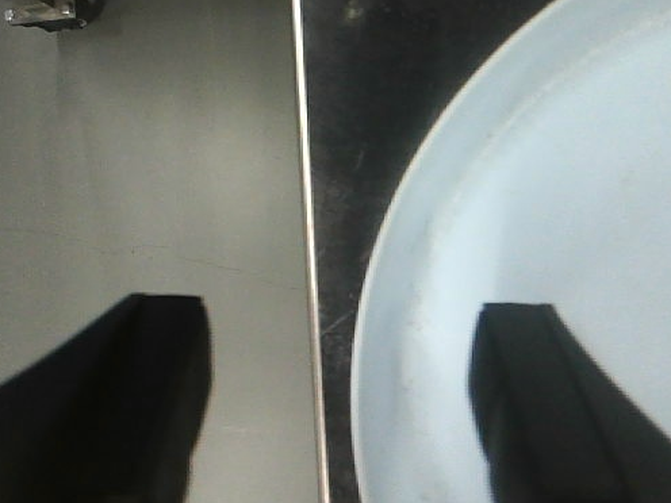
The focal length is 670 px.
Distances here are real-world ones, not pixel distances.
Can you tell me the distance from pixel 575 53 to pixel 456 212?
4.2 cm

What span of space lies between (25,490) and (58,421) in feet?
0.036

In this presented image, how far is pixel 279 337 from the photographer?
0.982 meters

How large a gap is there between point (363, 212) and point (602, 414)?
72 mm

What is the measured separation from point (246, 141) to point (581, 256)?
33.88 inches

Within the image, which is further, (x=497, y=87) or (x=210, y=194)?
(x=210, y=194)

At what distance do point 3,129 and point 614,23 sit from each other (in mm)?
1053

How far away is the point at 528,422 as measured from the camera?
90 millimetres

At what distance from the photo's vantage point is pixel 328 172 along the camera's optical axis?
0.150 metres

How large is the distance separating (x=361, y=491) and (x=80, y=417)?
0.233 ft

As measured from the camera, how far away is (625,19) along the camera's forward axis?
0.139 m

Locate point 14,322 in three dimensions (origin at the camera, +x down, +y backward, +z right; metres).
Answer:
(0.106, -1.024, -0.485)

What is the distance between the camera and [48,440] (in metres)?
0.078

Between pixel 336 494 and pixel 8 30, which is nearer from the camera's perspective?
pixel 336 494

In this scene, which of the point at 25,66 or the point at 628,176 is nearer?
the point at 628,176

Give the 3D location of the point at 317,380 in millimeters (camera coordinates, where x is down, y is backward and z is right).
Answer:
(29, -157, -4)

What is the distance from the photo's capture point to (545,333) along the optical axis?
10.8cm

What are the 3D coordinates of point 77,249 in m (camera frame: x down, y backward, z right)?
(-0.003, -1.008, -0.387)

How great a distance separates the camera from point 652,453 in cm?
8.3

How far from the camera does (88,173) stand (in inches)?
39.40

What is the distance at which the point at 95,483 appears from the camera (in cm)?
8.2
